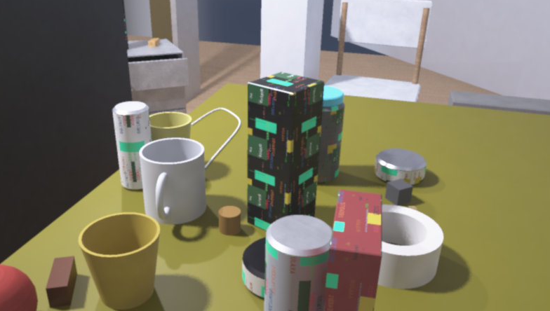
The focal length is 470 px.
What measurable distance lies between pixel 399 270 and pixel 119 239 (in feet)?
1.070

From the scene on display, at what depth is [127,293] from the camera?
0.503m

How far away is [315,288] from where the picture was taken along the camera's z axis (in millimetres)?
437

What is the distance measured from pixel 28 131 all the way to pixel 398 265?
84.9 cm

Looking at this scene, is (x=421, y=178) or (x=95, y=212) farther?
(x=421, y=178)

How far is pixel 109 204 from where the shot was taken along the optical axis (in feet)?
2.337

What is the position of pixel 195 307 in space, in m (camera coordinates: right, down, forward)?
(-0.088, 0.167, 0.522)

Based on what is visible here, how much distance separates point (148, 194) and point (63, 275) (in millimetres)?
169

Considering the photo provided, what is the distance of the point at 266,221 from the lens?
2.145ft

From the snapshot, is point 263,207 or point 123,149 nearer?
point 263,207

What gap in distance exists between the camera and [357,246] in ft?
1.066

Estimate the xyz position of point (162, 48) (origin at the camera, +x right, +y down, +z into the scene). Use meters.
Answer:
(-0.503, -0.478, 2.112)

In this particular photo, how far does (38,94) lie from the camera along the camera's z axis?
1.041 m

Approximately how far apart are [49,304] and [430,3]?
6.875 ft

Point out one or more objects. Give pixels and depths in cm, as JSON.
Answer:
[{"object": "block", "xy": [62, 281], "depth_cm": 51.3}, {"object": "box", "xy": [283, 147], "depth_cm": 59.1}, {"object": "can", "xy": [131, 140], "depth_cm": 71.4}, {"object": "mug", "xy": [173, 180], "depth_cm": 64.1}]

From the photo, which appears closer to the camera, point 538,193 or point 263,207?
point 263,207

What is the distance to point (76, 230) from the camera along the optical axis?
648mm

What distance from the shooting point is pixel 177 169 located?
2.085 ft
